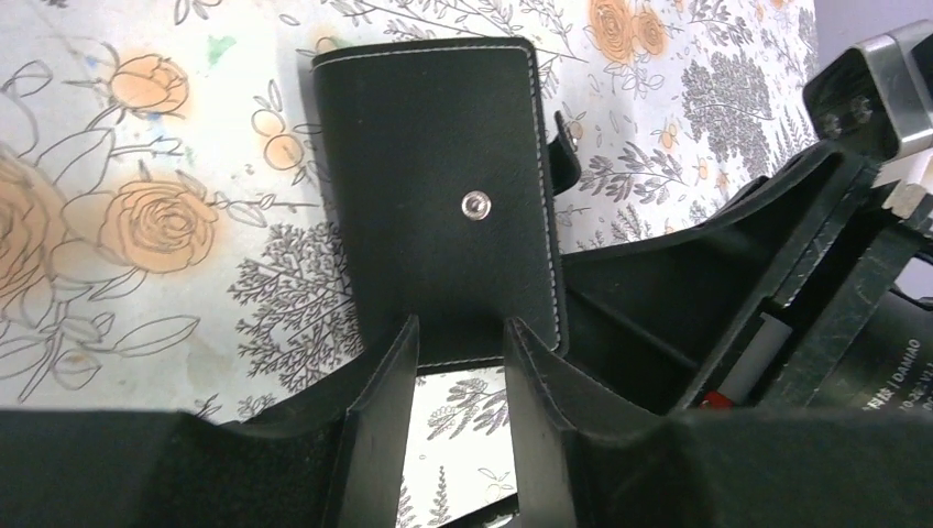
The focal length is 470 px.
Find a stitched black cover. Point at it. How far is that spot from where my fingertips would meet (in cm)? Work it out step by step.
Where the fingertips would meet: at (461, 328), depth ≈ 14.9 cm
Stitched black cover: at (429, 105), depth ≈ 14.8 cm
Forward = object depth - fingertip depth = 14.8 - 14.9 = -0.1 cm
Right of the fingertips ≈ -1.0 cm
Down from the fingertips ≈ -7.0 cm
Total distance = √(forward² + right² + down²) = √((-0.1)² + (-1.0)² + (-7.0)²) = 7.1 cm
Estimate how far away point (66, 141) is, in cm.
12.0
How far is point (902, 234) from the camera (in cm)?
12.7
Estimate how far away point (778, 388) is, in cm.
13.3
